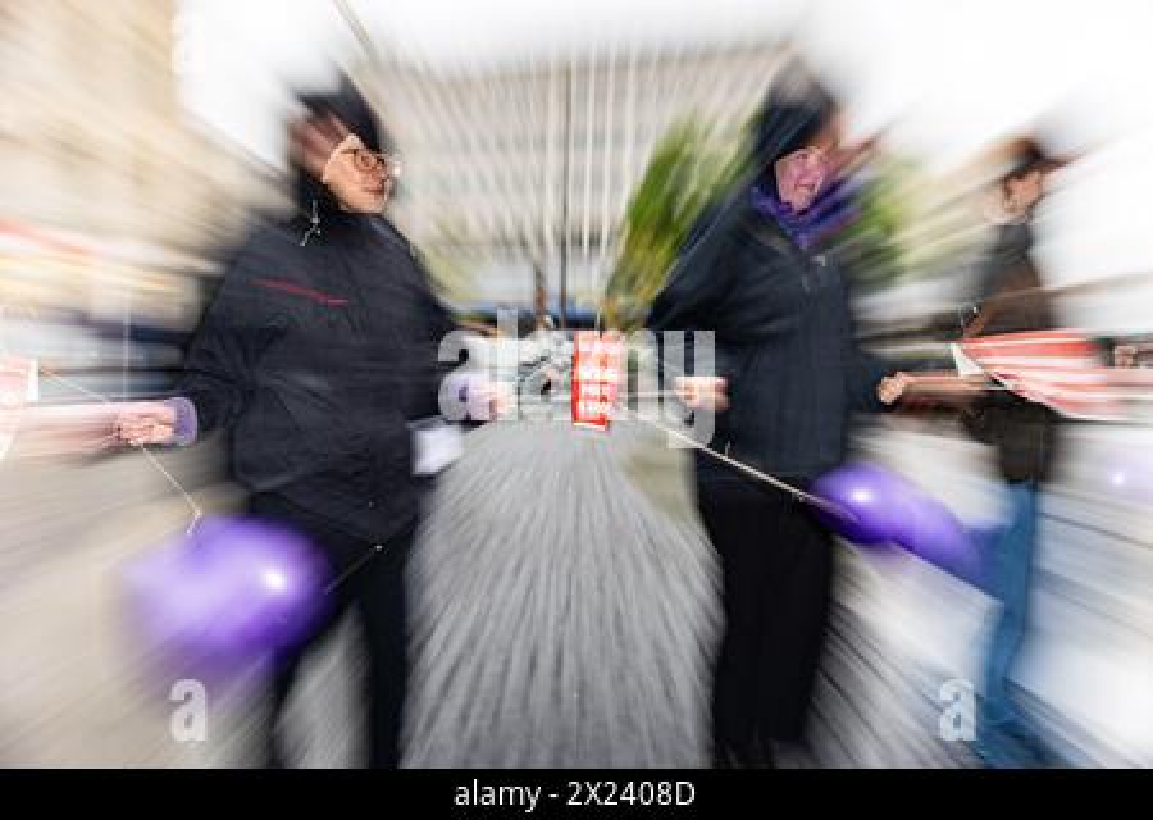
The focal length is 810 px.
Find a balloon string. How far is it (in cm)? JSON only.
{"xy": [749, 470], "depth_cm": 195.2}
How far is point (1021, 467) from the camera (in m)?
2.093
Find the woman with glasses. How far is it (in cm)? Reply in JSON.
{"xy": [324, 390], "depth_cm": 170.6}
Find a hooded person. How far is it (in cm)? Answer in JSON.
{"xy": [772, 406], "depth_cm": 192.0}
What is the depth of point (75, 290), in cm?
161.1
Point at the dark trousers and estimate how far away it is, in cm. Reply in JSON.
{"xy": [764, 616], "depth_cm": 202.2}
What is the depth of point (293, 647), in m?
1.833
